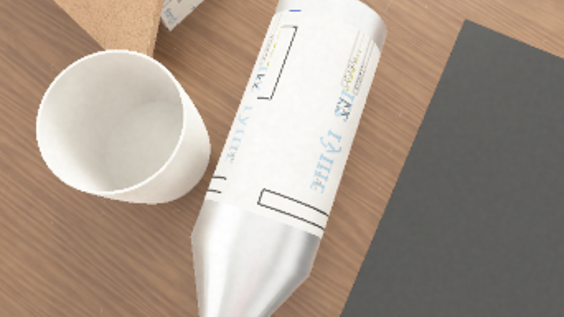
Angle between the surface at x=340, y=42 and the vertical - 69 deg
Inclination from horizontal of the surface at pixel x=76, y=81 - 89 deg
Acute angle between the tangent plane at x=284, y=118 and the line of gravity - 86 deg
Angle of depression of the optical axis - 78 deg
